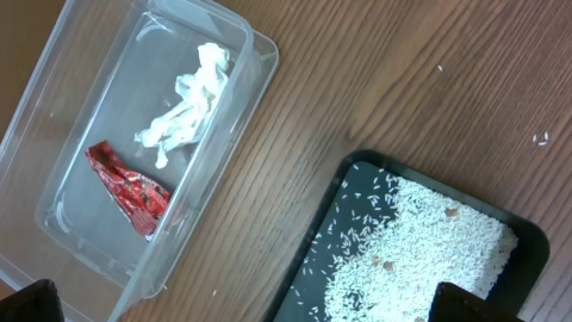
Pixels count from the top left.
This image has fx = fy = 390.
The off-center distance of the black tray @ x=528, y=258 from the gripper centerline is 25.3 centimeters to the right.
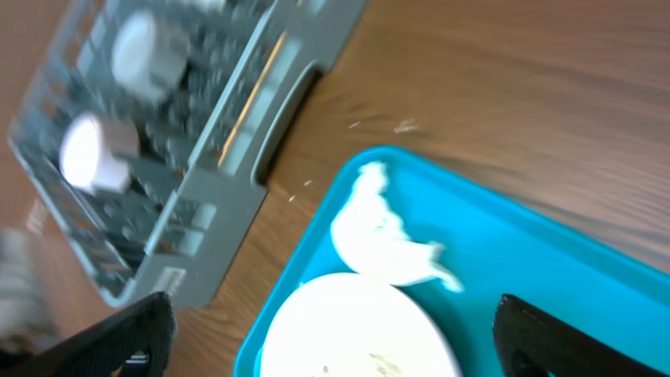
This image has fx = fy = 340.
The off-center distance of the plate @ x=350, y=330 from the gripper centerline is 1.5 centimeters to the right.
